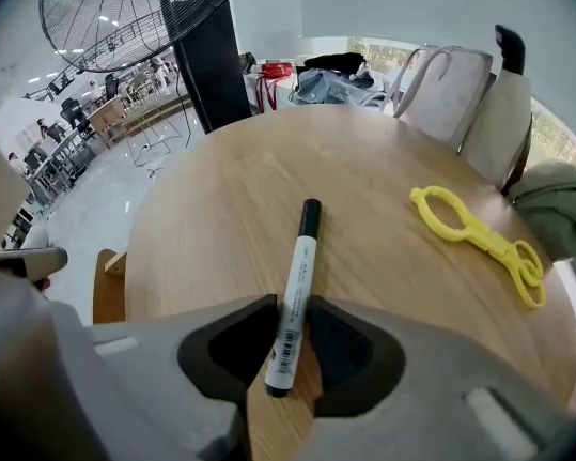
The photo places the white marker near [301, 258] at a depth of 0.114 m.
From the lens, the round wooden table near [223, 194] is about 0.171 m away.
The camera sees the point at [327, 178] at a depth of 0.167 m.
The direct distance between the round wooden table near [223, 194] and the white marker near [301, 258] works out to 0.116 m.
Going straight from the point at [317, 323] to the point at [389, 242] covers 0.086 m.
In camera coordinates, the point at [302, 100] has a depth of 0.477 m.
